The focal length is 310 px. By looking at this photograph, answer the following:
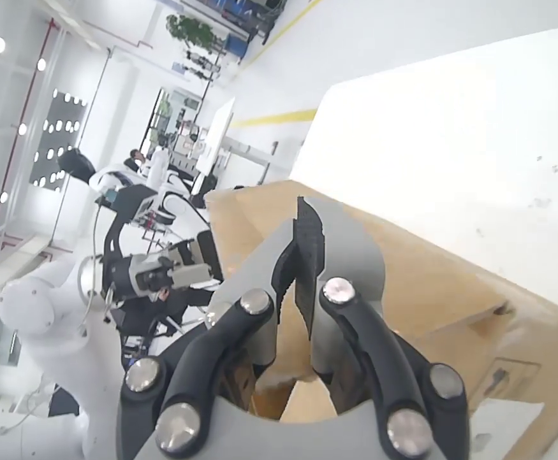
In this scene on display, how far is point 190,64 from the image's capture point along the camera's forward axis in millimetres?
6266

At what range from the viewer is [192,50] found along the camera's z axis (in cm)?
602.4

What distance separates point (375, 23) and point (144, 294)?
2.164 m

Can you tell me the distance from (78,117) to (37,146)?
104.0cm

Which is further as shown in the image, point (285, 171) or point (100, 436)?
point (285, 171)

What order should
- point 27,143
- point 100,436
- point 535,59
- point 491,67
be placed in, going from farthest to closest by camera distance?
point 27,143, point 100,436, point 491,67, point 535,59

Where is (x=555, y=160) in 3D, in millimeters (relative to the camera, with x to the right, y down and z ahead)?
(255, -64, 253)

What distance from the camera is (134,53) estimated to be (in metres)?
6.305

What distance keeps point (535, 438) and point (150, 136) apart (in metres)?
7.340

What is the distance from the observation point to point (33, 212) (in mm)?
6835

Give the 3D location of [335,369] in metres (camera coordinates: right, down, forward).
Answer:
(0.016, 0.041, 0.090)

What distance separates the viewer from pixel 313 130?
0.803 m

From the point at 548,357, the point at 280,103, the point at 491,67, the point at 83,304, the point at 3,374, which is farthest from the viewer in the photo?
the point at 3,374

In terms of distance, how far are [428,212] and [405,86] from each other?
0.816 feet

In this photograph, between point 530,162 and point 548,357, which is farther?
point 530,162

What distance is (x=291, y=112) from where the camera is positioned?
2.823m

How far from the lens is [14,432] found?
1.682ft

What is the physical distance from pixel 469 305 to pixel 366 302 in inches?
3.03

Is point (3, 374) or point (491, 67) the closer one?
point (491, 67)

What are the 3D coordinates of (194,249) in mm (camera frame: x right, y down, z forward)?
(-129, 28, 467)

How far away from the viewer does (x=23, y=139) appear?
21.047 feet

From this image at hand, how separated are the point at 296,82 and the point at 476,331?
319.2 cm

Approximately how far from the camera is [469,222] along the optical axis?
0.324 metres
